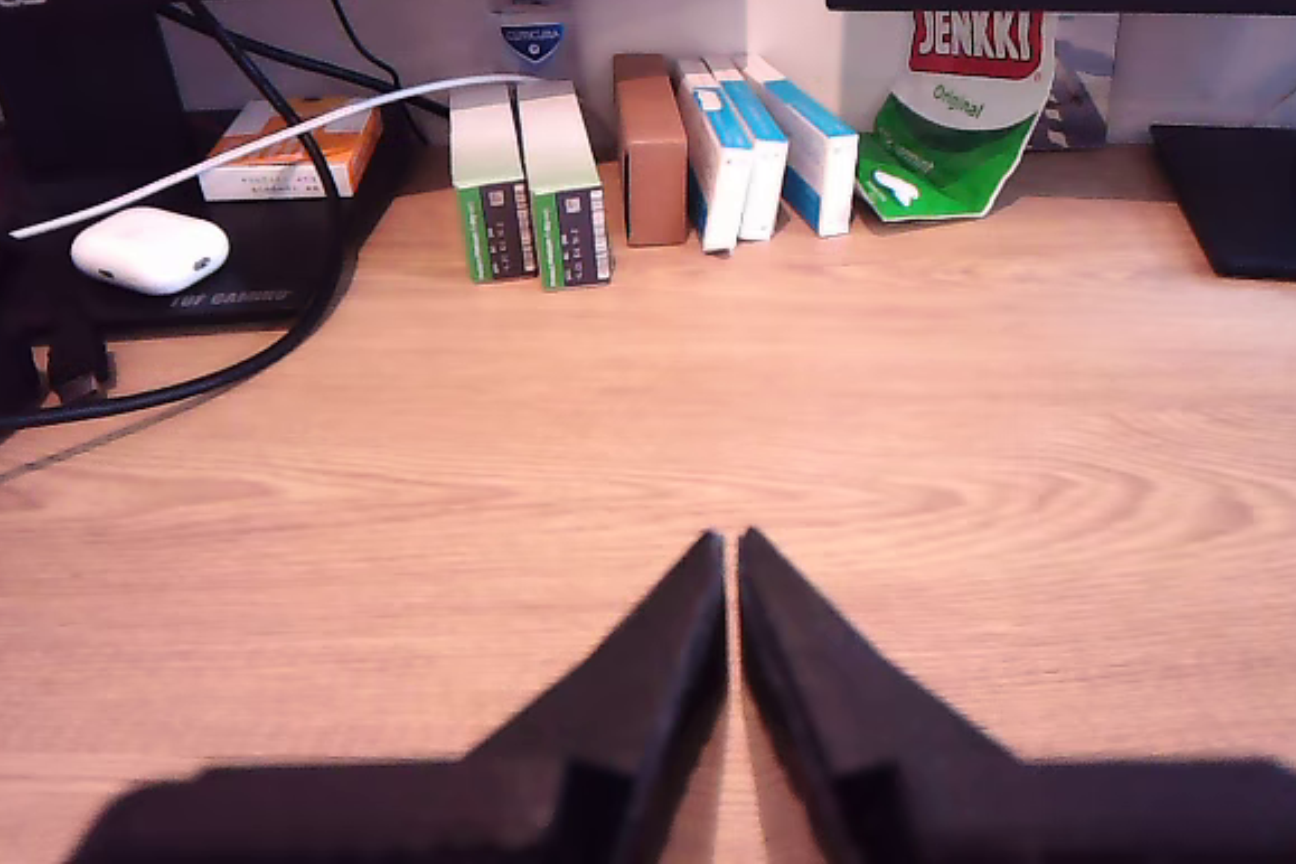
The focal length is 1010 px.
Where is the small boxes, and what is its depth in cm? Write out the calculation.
Pixel: (639, 171)
Edge pixels: (621, 152), (686, 146)
Span in the image = √((686 − 621)² + (152 − 146)²) = 65 px
Real span ≈ 3.1 cm
Distance from the camera = focal length × real span / span in the image = 1010 × 3.1 / 65 = 48.2 cm
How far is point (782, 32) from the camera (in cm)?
57.5
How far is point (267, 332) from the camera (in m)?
0.431
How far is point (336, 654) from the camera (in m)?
0.283
